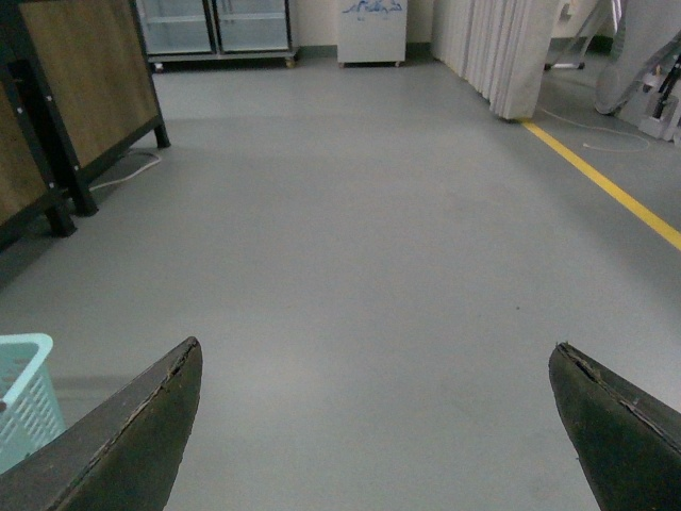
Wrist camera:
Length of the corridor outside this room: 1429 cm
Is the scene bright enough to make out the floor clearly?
Yes, the light is soft and even, and the floor is clearly visible.
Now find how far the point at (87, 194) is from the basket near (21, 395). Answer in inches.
37.6 inches
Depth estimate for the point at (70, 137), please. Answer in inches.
47.9 inches
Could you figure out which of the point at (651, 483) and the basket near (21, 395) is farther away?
the basket near (21, 395)
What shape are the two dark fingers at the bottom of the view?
They are long and tapered, narrowing to rounded points.
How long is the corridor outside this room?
1429 cm
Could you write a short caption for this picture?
A view between two dark gripper fingers across a mostly empty grey floor, with furniture and a white curtain farther back.
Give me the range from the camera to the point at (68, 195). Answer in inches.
50.7 inches
